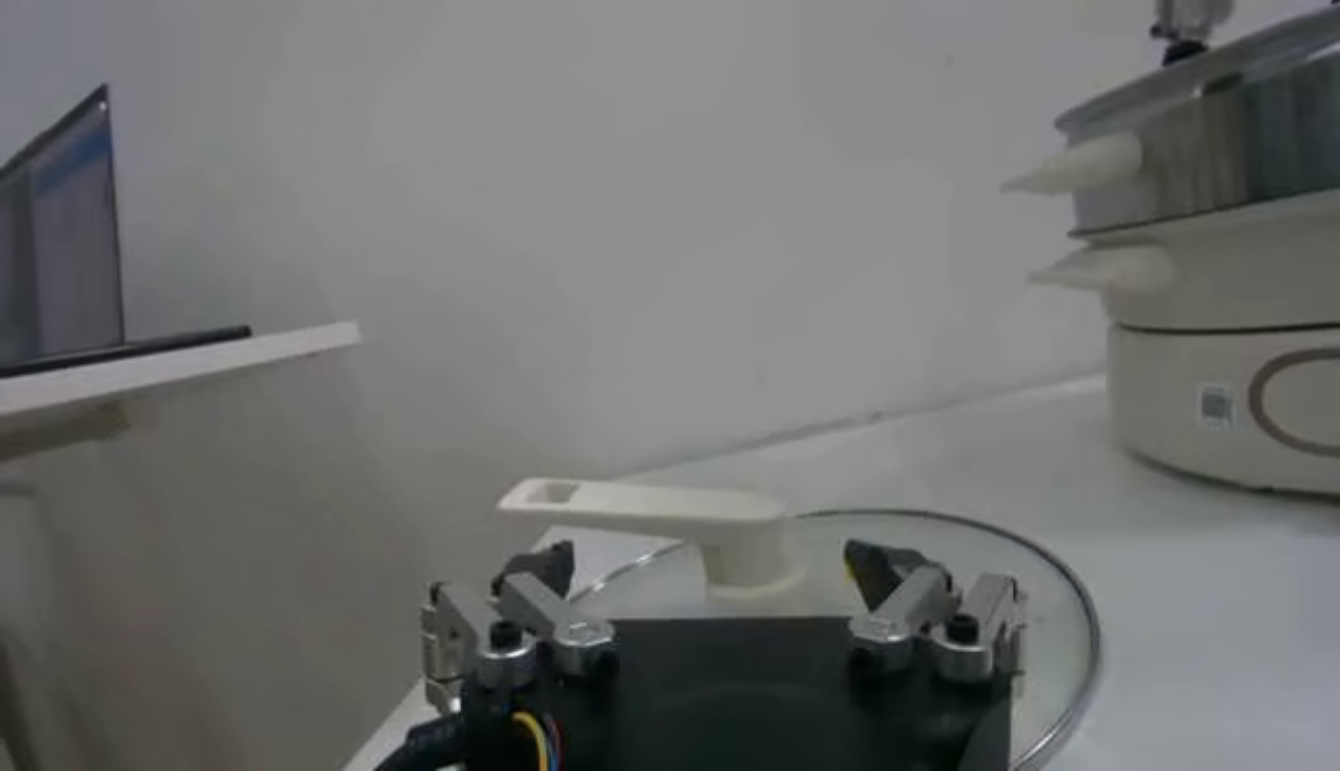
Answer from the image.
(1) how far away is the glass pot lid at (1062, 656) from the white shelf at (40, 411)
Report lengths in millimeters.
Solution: 529 mm.
